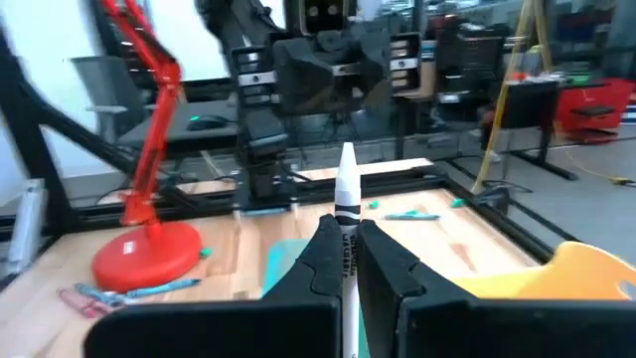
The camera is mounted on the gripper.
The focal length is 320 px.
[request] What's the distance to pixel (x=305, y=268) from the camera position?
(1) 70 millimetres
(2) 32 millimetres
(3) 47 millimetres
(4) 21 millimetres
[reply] (1) 70 millimetres
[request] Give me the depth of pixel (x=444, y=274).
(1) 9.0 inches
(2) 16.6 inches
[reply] (2) 16.6 inches
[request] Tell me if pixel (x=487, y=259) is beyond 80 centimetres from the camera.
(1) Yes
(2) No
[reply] (2) No
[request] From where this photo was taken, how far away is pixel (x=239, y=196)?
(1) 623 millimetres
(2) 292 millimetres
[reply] (1) 623 millimetres
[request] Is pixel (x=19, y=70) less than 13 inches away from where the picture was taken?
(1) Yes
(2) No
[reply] (2) No
